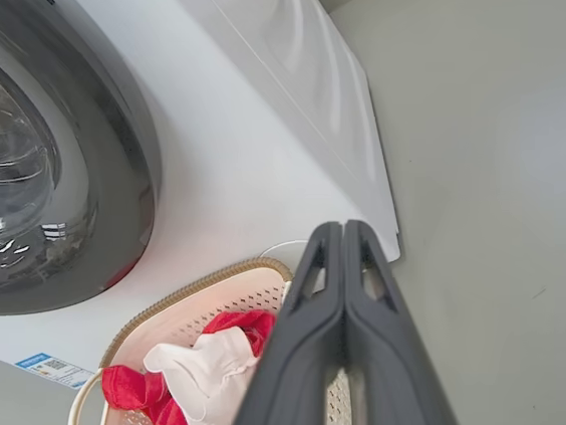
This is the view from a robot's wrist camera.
estimated depth of the spot at <402, 138> (millimeters) = 789
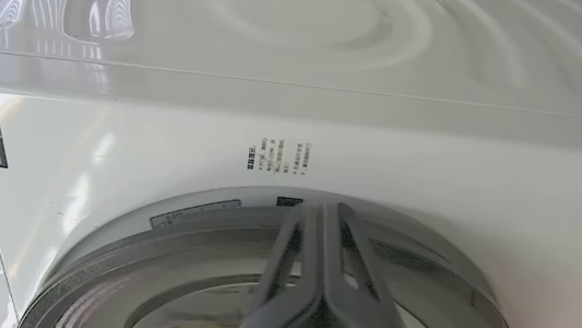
estimated depth of the spot at <237, 198> (millimeters) = 437
